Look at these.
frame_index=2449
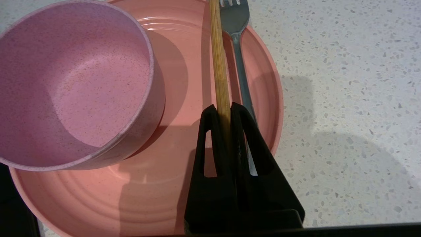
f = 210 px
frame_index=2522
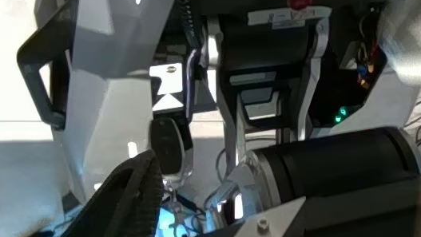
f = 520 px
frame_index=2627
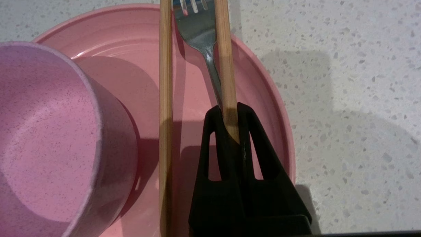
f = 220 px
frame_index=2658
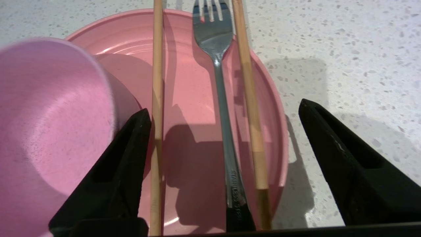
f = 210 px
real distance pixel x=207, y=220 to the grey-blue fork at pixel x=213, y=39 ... 12.5 centimeters
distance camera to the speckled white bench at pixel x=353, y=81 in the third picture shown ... 15.0 centimeters
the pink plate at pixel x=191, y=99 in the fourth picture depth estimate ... 16.4 centimeters
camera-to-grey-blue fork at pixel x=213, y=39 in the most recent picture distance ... 15.6 centimeters
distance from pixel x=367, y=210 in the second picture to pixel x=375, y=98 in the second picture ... 37.7 centimeters
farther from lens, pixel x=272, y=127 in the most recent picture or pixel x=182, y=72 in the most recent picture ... Pixel x=182, y=72 in the most recent picture
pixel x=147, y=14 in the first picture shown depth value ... 19.1 centimeters
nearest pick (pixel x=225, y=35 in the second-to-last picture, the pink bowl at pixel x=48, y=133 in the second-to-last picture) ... Pixel x=225, y=35 in the second-to-last picture
